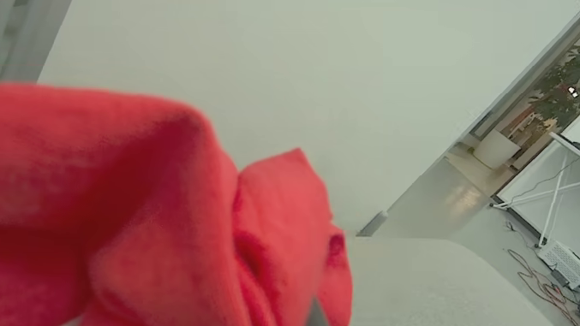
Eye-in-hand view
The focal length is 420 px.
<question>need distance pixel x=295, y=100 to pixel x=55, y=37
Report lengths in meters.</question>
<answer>Just about 0.396 meters.</answer>
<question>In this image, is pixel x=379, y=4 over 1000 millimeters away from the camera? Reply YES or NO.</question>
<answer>NO</answer>
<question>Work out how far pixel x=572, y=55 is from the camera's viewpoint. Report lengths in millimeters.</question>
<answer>Somewhere near 4206 millimeters.</answer>
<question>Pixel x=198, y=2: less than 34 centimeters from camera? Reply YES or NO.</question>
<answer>NO</answer>
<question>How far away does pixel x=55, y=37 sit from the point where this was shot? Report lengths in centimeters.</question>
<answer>Around 43.6 centimeters.</answer>
